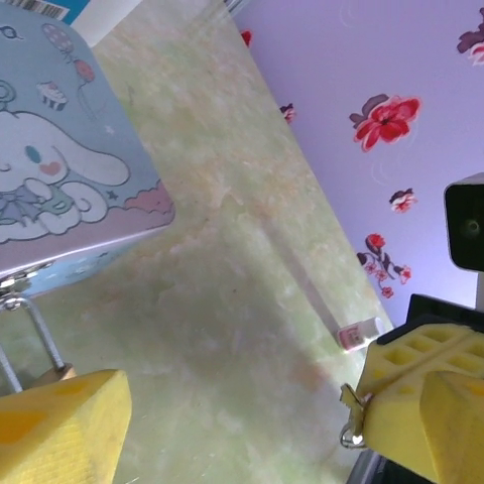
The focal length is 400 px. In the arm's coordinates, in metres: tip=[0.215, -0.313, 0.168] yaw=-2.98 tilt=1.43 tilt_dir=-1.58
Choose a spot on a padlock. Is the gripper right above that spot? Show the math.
Padlock: at (11, 301)
Spot straight below the gripper: left of the picture
Gap right in the picture ≈ -0.040 m, ignoring height (the point only appears right of the landing spot because of the viewpoint)
Gap up in the picture ≈ 0.050 m
Picture right, in the arm's axes = (cos(yaw), sin(yaw)) = (cos(-2.98), sin(-2.98)) = (-0.987, -0.161)
Picture up, in the arm's axes = (-sin(yaw), cos(yaw)) = (0.161, -0.987)
Move = gap right × picture right + gap up × picture up = -0.040 × (-0.987, -0.161) + 0.050 × (0.161, -0.987) = (0.048, -0.043) m
Goal = tip + move = (0.215, -0.313) + (0.048, -0.043) = (0.263, -0.356) m
Length of the move = √(0.048² + (-0.043)²) = 0.064 m
Lined up (within 0.02 m)? 0.064 ≥ 0.02, so no
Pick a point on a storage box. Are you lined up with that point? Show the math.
Storage box: at (53, 180)
Spot straight below the gripper: left of the picture
Gap right in the picture ≈ -0.057 m, ignoring height (the point only appears right of the landing spot because of the viewpoint)
Gap up in the picture ≈ 0.088 m
Picture right, in the arm's axes = (cos(yaw), sin(yaw)) = (cos(-2.98), sin(-2.98)) = (-0.987, -0.161)
Picture up, in the arm's axes = (-sin(yaw), cos(yaw)) = (0.161, -0.987)
Move = gap right × picture right + gap up × picture up = -0.057 × (-0.987, -0.161) + 0.088 × (0.161, -0.987) = (0.070, -0.078) m
Goal = tip + move = (0.215, -0.313) + (0.070, -0.078) = (0.285, -0.391) m
Length of the move = √(0.070² + (-0.078)²) = 0.105 m
Lined up (within 0.02 m)? 0.105 ≥ 0.02, so no
